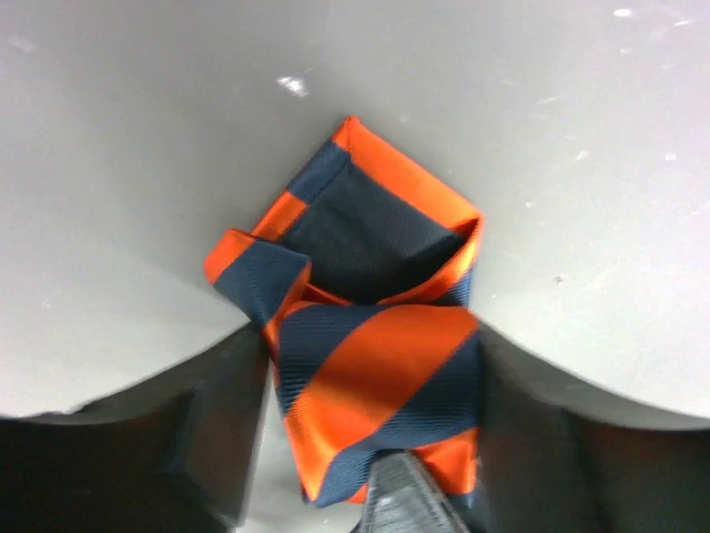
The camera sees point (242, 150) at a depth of 11.3 cm.
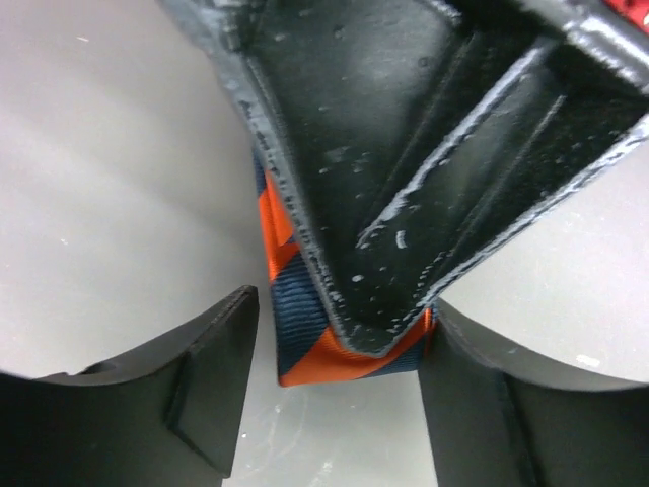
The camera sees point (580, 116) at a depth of 6.2 cm.
